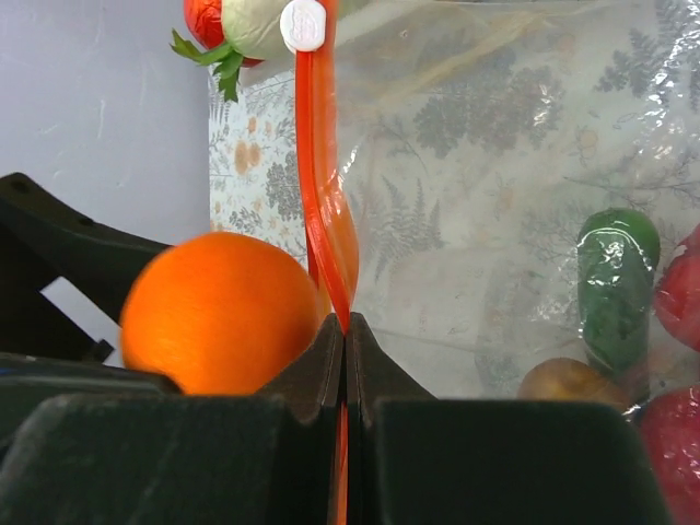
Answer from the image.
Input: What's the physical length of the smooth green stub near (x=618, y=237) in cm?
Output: 9.5
